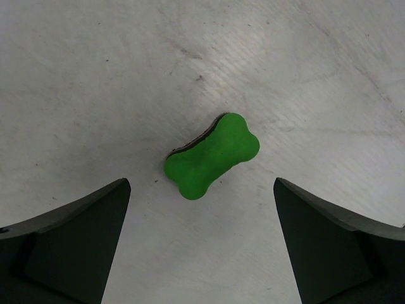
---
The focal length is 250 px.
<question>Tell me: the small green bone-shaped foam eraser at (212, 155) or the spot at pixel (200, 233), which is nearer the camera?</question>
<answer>The small green bone-shaped foam eraser at (212, 155)</answer>
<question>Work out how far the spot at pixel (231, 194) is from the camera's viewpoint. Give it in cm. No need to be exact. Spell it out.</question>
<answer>Twenty-one centimetres</answer>
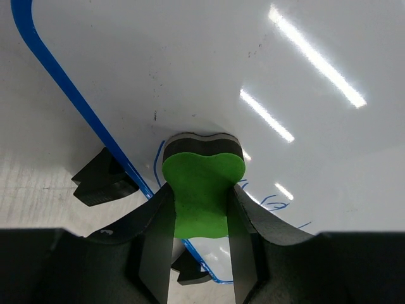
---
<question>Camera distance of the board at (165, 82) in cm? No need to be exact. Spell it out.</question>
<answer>Eleven centimetres</answer>
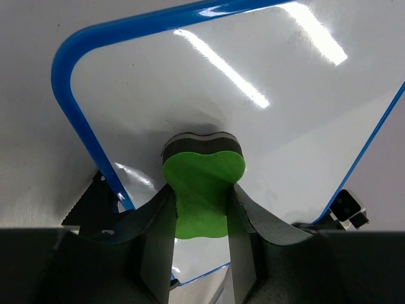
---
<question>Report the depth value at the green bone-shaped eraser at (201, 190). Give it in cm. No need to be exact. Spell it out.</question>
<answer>Thirteen centimetres</answer>
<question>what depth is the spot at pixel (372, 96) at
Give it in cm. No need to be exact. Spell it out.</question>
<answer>Seventeen centimetres</answer>
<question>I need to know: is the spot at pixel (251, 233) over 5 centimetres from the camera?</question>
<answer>Yes</answer>
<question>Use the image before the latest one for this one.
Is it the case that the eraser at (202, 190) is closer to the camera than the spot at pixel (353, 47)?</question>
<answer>No</answer>
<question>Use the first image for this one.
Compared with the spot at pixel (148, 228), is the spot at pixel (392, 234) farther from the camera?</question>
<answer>No</answer>
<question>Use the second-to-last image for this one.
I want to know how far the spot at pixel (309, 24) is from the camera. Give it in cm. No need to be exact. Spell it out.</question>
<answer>Ten centimetres</answer>
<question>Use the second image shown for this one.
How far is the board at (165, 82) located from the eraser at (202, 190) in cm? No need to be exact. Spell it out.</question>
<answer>Six centimetres</answer>
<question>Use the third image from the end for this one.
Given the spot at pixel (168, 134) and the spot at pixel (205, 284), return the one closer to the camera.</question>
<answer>The spot at pixel (168, 134)</answer>
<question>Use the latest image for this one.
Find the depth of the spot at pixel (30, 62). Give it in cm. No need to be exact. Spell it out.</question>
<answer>Nine centimetres</answer>
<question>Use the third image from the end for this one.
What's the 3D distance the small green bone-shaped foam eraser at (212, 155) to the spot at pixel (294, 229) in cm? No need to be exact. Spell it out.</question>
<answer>Nine centimetres</answer>
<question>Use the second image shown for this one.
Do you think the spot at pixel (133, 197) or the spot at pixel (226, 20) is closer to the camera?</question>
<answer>The spot at pixel (226, 20)</answer>
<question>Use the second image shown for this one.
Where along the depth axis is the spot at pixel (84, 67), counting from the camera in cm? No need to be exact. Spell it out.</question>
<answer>Ten centimetres</answer>
